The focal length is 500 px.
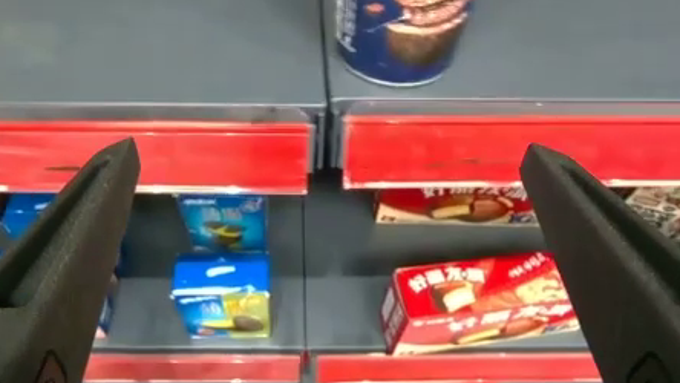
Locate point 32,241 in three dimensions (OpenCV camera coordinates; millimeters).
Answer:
(-54, 9, 84)

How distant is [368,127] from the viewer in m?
0.25

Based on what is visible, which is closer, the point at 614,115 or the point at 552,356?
the point at 614,115

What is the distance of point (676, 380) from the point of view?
0.258 ft

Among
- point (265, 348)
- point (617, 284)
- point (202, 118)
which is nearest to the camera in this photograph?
point (617, 284)

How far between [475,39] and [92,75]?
0.21m

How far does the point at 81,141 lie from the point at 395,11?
0.538 ft

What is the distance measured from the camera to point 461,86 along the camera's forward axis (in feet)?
0.85

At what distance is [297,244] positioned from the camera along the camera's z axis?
66.1cm

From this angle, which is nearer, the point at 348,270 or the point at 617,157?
the point at 617,157

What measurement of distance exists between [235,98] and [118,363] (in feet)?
1.53

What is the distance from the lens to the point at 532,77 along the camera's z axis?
26.7cm

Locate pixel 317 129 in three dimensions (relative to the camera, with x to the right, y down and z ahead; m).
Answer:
(-0.012, -0.032, 0.253)

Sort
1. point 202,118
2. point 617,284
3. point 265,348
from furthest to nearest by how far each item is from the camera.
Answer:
point 265,348, point 202,118, point 617,284

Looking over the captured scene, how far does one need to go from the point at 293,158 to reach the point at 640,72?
188mm

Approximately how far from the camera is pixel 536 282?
1.760ft

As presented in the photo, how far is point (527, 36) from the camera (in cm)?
28.6

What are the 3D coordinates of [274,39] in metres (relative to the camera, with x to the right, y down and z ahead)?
(-0.036, -0.084, 0.272)

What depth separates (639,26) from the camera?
0.30 metres

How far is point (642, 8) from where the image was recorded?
30.5cm

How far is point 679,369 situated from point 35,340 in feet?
0.31

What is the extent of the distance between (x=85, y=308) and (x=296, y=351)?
0.53m

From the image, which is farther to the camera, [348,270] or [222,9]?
[348,270]
